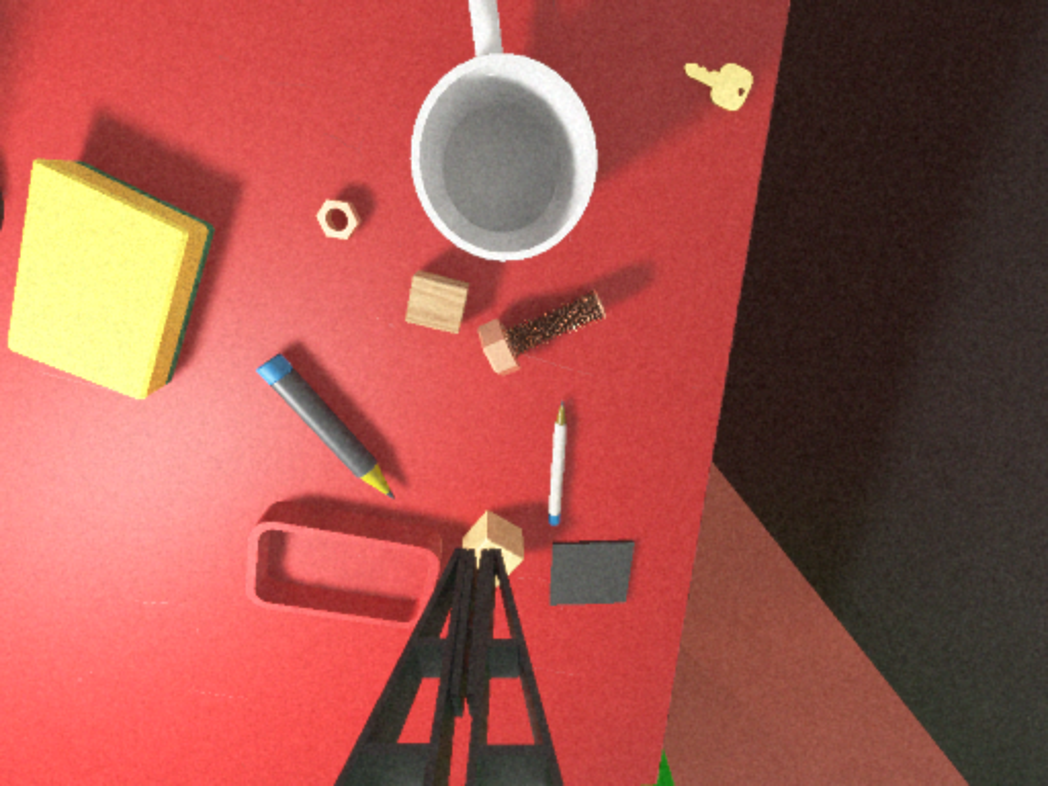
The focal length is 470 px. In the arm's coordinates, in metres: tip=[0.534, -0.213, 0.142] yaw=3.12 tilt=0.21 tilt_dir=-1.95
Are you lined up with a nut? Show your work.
Nut: pixel (330, 226)
Going straight down, the gripper lands at: (487, 337)
Error right in the image: about -0.086 m
Error up in the image: about 0.062 m
Image right, in the arm's axes = (cos(yaw), sin(yaw)) = (cos(3.12), sin(3.12)) = (-1.000, 0.022)
Image up, in the arm's axes = (-sin(yaw), cos(yaw)) = (-0.022, -1.000)
Move = error right * image right + error up * image up = -0.086 * (-1.000, 0.022) + 0.062 * (-0.022, -1.000) = (0.085, -0.064) m
Goal = tip + move = (0.534, -0.213) + (0.085, -0.064) = (0.619, -0.277) m
Distance to move = sqrt(0.085^2 + (-0.064)^2) = 0.106 m
Lined up (within 0.02 m)? 0.106 >= 0.02, so no
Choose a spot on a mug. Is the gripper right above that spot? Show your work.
Mug: pixel (502, 150)
Going straight down, the gripper lands at: (487, 337)
Error right in the image: about 0.012 m
Error up in the image: about 0.100 m
Image right, in the arm's axes = (cos(yaw), sin(yaw)) = (cos(3.12), sin(3.12)) = (-1.000, 0.022)
Image up, in the arm's axes = (-sin(yaw), cos(yaw)) = (-0.022, -1.000)
Move = error right * image right + error up * image up = 0.012 * (-1.000, 0.022) + 0.100 * (-0.022, -1.000) = (-0.014, -0.100) m
Goal = tip + move = (0.534, -0.213) + (-0.014, -0.100) = (0.520, -0.313) m
Distance to move = sqrt((-0.014)^2 + (-0.100)^2) = 0.101 m
Lined up (within 0.02 m)? 0.101 >= 0.02, so no
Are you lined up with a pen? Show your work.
Pen: pixel (557, 467)
Going straight down, the gripper lands at: (487, 337)
Error right in the image: about 0.046 m
Error up in the image: about -0.105 m
Image right, in the arm's axes = (cos(yaw), sin(yaw)) = (cos(3.12), sin(3.12)) = (-1.000, 0.022)
Image up, in the arm's axes = (-sin(yaw), cos(yaw)) = (-0.022, -1.000)
Move = error right * image right + error up * image up = 0.046 * (-1.000, 0.022) + (-0.105) * (-0.022, -1.000) = (-0.044, 0.106) m
Goal = tip + move = (0.534, -0.213) + (-0.044, 0.106) = (0.490, -0.107) m
Distance to move = sqrt((-0.044)^2 + 0.106^2) = 0.115 m
Lined up (within 0.02 m)? 0.115 >= 0.02, so no
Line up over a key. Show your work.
Key: pixel (723, 84)
Going straight down, the gripper lands at: (487, 337)
Error right in the image: about 0.132 m
Error up in the image: about 0.131 m
Image right, in the arm's axes = (cos(yaw), sin(yaw)) = (cos(3.12), sin(3.12)) = (-1.000, 0.022)
Image up, in the arm's axes = (-sin(yaw), cos(yaw)) = (-0.022, -1.000)
Move = error right * image right + error up * image up = 0.132 * (-1.000, 0.022) + 0.131 * (-0.022, -1.000) = (-0.135, -0.128) m
Goal = tip + move = (0.534, -0.213) + (-0.135, -0.128) = (0.399, -0.341) m
Distance to move = sqrt((-0.135)^2 + (-0.128)^2) = 0.186 m
Already lined up (within 0.02 m)? 0.186 >= 0.02, so no
